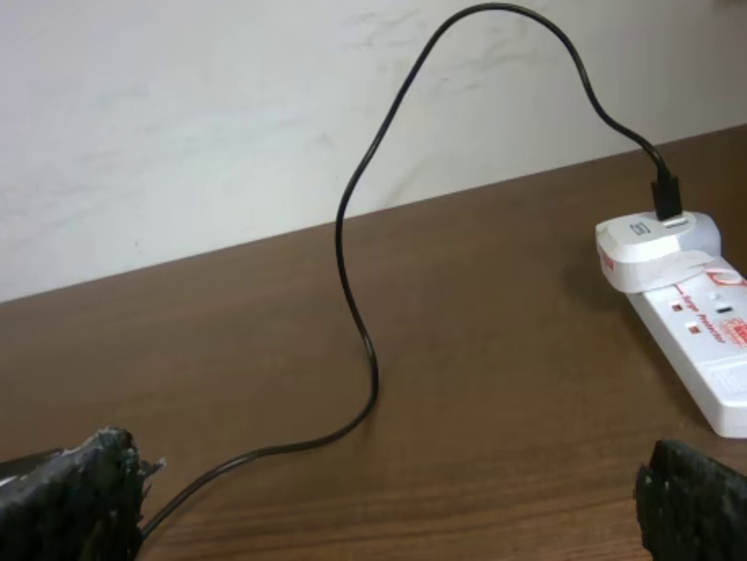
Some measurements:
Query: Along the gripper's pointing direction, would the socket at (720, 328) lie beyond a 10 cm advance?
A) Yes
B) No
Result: A) Yes
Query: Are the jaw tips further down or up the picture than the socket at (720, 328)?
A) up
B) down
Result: B) down
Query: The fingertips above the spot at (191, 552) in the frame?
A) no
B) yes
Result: B) yes
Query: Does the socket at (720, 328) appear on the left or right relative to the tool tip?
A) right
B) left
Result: A) right
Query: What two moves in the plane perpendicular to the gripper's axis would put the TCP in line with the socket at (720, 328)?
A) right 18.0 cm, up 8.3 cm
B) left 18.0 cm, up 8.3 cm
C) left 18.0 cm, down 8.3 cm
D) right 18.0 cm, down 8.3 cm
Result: D) right 18.0 cm, down 8.3 cm
